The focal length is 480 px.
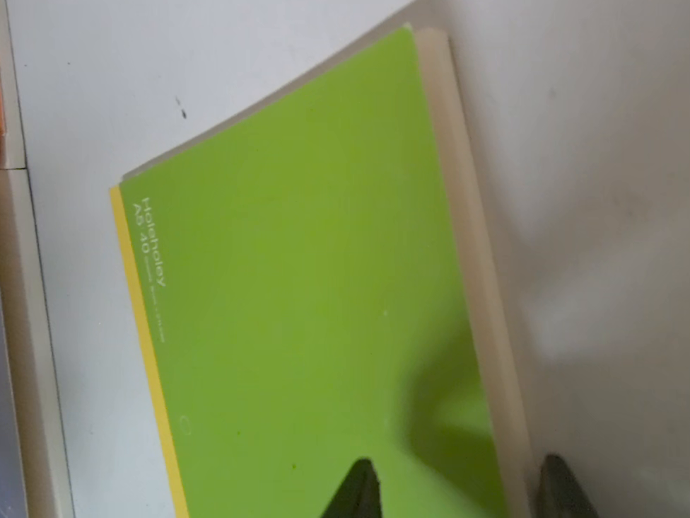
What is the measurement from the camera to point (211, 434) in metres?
0.162

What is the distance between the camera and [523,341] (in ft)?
0.307

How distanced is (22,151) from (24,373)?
0.104 metres

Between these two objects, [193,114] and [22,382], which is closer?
[193,114]

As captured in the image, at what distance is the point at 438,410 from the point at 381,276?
0.093ft

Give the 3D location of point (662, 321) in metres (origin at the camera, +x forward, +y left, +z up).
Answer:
(0.074, -0.055, -0.010)

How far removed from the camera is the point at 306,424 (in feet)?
0.421

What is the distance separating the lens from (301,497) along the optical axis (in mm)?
136

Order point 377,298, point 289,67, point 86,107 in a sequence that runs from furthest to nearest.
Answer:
point 86,107 → point 289,67 → point 377,298

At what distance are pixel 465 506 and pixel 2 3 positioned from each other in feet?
0.888

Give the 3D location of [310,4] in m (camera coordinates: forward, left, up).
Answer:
(0.116, 0.008, 0.058)

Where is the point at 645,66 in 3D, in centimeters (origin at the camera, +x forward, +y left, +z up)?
(6.8, -4.9, 3.0)

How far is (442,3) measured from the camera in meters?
0.091

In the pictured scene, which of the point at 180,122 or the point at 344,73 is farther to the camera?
the point at 180,122

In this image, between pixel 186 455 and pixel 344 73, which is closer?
pixel 344 73

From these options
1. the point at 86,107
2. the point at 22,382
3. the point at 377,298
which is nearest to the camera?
the point at 377,298

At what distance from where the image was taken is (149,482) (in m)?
0.211

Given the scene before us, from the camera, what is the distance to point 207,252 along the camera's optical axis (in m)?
0.146

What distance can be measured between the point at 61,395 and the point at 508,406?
230 millimetres

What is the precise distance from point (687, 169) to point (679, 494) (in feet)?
0.179

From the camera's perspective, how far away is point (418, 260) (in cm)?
9.5

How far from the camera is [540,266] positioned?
0.088 metres

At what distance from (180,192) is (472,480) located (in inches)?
4.30
